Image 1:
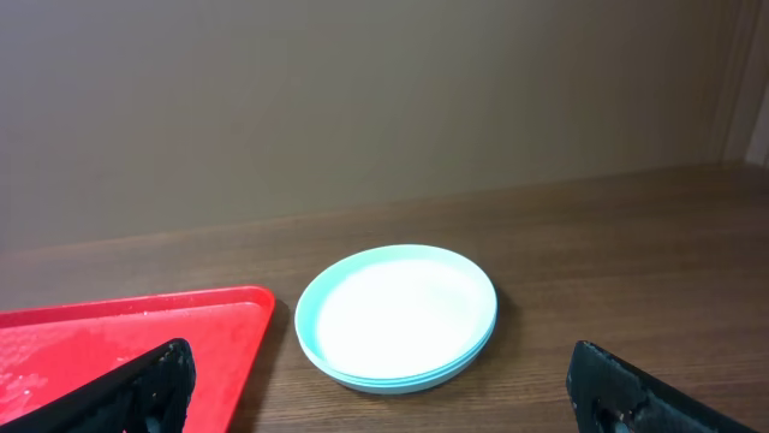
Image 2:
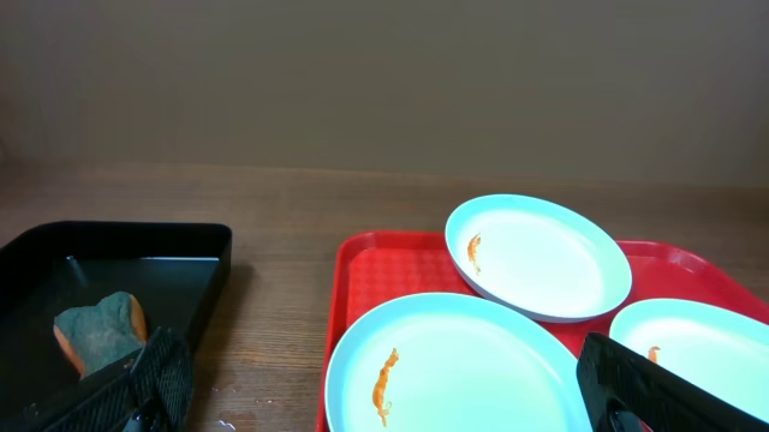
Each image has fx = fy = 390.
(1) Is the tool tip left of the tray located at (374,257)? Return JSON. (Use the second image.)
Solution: {"result": false}
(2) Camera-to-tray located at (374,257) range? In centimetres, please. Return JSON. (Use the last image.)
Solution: {"result_cm": 42.0}
